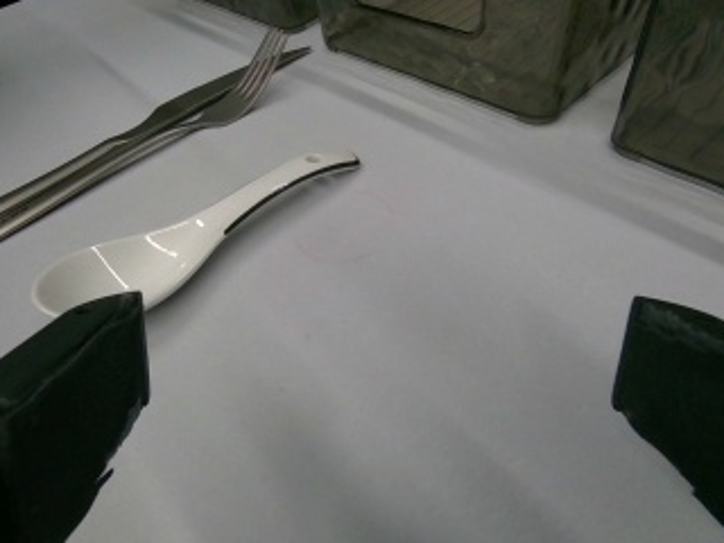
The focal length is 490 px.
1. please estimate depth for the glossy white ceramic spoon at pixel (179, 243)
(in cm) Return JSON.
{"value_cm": 18.5}
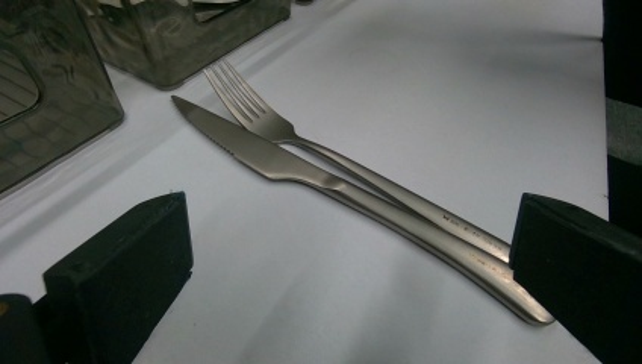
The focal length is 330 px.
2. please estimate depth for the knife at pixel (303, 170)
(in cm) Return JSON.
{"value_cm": 17.6}
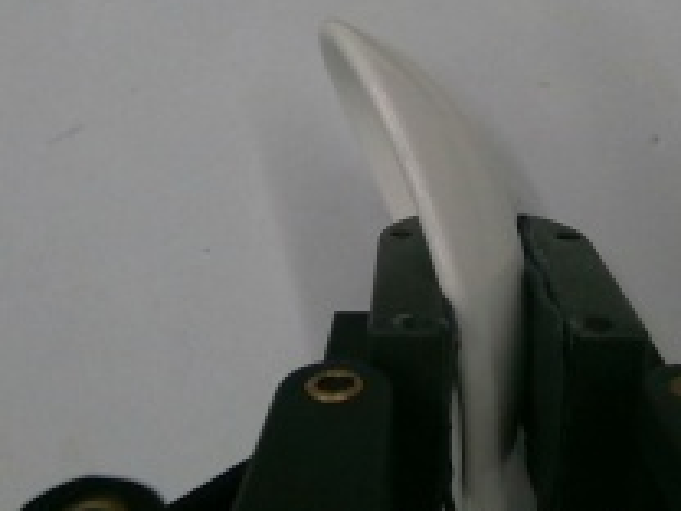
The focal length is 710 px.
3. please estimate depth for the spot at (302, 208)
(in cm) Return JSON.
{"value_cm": 12.7}
